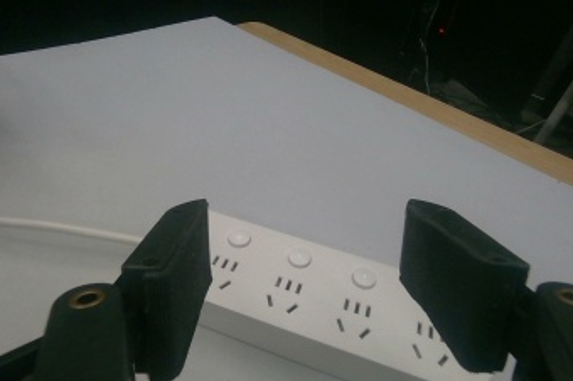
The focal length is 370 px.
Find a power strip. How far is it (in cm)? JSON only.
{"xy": [315, 304], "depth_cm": 21.0}
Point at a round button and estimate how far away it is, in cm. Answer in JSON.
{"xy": [363, 275], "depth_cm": 22.6}
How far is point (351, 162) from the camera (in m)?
0.368
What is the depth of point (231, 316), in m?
0.208
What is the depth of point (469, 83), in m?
1.800
